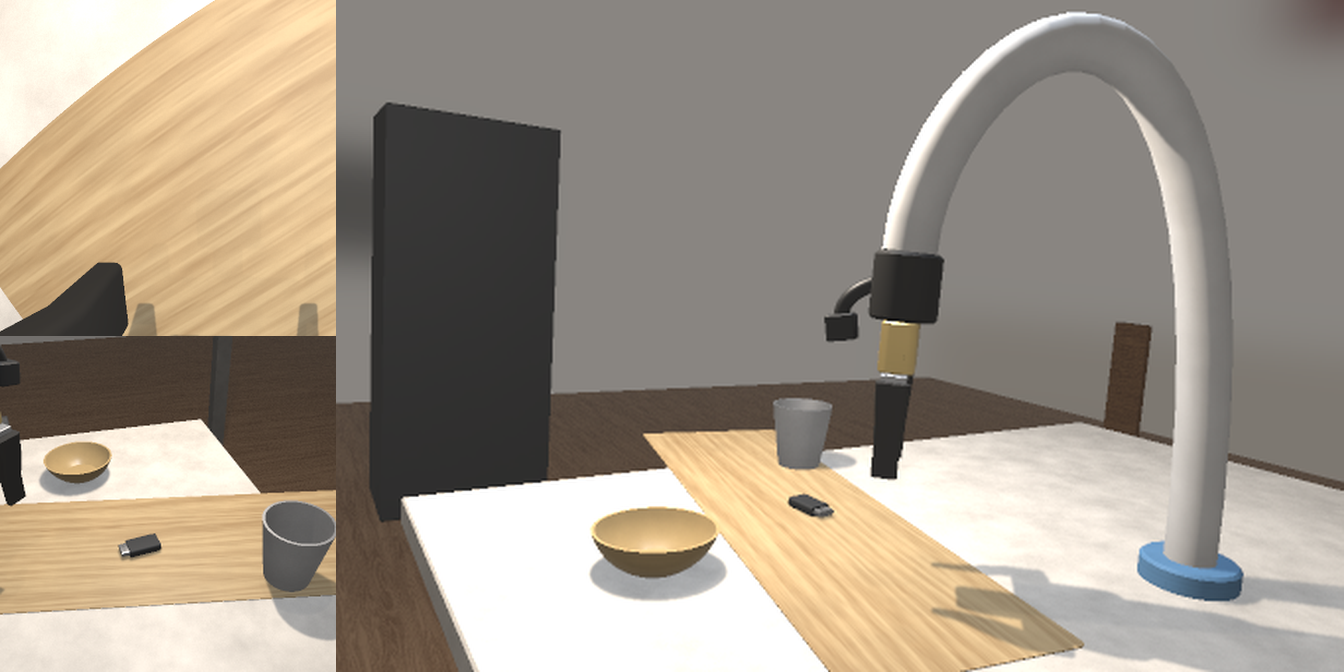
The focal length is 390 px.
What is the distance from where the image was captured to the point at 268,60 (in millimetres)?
191

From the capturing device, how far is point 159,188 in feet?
0.687

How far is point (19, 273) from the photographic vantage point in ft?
0.769

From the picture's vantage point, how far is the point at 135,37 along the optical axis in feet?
0.675

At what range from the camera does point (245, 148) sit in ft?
0.649

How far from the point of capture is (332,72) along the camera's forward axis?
0.185m

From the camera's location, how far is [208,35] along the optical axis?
197 mm
